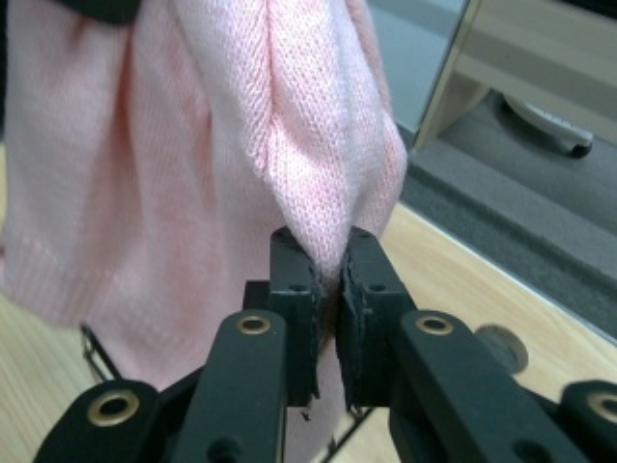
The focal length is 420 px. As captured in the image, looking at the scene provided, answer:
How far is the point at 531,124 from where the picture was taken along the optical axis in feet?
5.50

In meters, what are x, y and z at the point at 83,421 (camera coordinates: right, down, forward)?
(-0.029, 0.024, 0.052)

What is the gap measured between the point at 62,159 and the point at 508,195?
1.52m

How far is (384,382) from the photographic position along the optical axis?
3.18 inches

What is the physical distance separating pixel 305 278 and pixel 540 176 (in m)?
1.70

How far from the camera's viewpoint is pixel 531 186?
1.50 meters

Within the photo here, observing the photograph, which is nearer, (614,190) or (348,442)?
(348,442)

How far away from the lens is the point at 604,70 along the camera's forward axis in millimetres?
1095

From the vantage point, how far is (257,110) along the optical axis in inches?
3.51

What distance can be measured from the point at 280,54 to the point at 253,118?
0.01 meters

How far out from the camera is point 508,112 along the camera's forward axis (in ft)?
5.93

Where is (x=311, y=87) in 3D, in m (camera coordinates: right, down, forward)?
(0.001, -0.030, 0.088)

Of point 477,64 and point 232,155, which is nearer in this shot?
point 232,155

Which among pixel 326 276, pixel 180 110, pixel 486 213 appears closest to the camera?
pixel 326 276

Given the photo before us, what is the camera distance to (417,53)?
136.3cm

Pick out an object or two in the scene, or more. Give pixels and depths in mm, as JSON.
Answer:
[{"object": "fabric", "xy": [321, 182], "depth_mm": 92}]

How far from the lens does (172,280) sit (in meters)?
0.17

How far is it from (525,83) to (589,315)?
666mm
